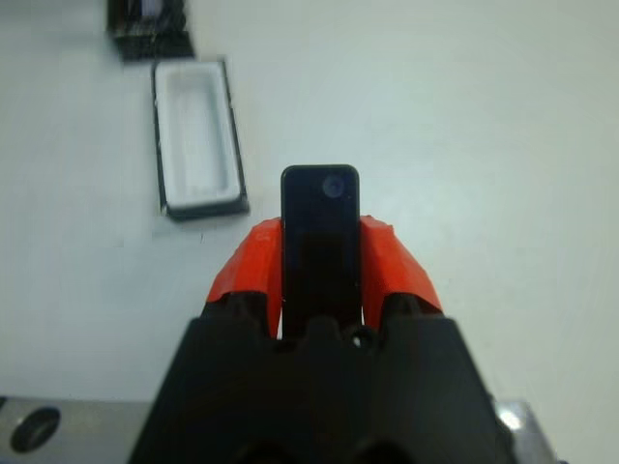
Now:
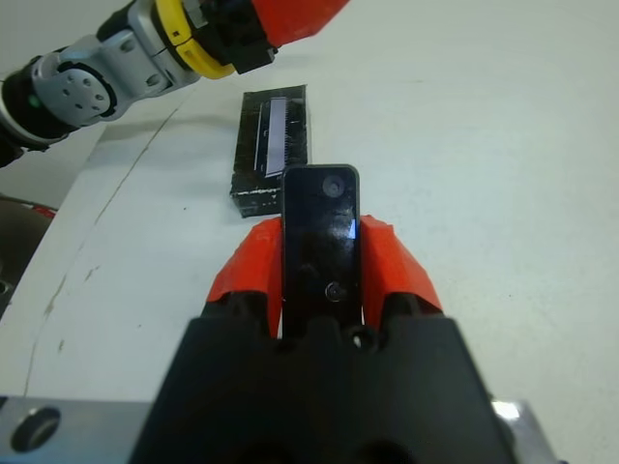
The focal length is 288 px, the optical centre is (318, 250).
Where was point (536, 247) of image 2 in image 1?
[383, 99]
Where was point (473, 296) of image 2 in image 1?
[336, 135]
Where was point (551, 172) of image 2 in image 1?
[401, 41]
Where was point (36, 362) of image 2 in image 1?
out of view
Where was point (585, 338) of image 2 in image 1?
[408, 160]
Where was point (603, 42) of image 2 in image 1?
out of view
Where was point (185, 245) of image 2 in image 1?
[65, 100]
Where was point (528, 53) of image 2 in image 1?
out of view
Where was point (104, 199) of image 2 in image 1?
out of view
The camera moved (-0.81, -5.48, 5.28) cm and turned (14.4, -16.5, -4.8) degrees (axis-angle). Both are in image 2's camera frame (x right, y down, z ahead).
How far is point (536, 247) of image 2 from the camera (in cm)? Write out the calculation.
Match in image 1: (383, 99)
Lens distortion: small
Without the rotation = (383, 99) rotated by (-14.4, 16.5, 4.8) degrees = (478, 180)
Parallax in y = 180 − 247 = -67 px
Pixels from centre = 180 − 250 = -70 px
Depth = (focal length × move down − pixels from centre × move ahead) ÷ parallax = (288 × (-5.48) − (-70) × 5.28) ÷ (-67) = (-1578.24 − (-369.6)) ÷ (-67) = -1208.64 ÷ (-67) = 18.0 cm
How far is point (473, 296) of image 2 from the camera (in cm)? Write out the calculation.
Match in image 1: (336, 135)
Lens distortion: small
Without the rotation = (336, 135) rotated by (-14.4, 16.5, 4.8) degrees = (426, 214)
Parallax in y = 214 − 296 = -82 px
Pixels from centre = 214 − 250 = -36 px
Depth = (focal length × move down − pixels from centre × move ahead) ÷ parallax = (288 × (-5.48) − (-36) × 5.28) ÷ (-82) = (-1578.24 − (-190.08)) ÷ (-82) = -1388.16 ÷ (-82) = 16.9 cm
